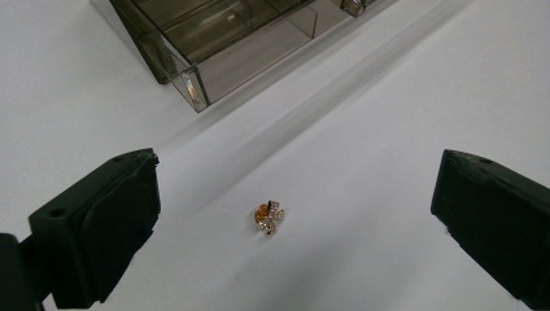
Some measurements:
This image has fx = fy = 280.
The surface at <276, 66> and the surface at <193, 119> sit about three inches from each other.
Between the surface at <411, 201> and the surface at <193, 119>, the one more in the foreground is the surface at <411, 201>.
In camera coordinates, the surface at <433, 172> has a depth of six inches.
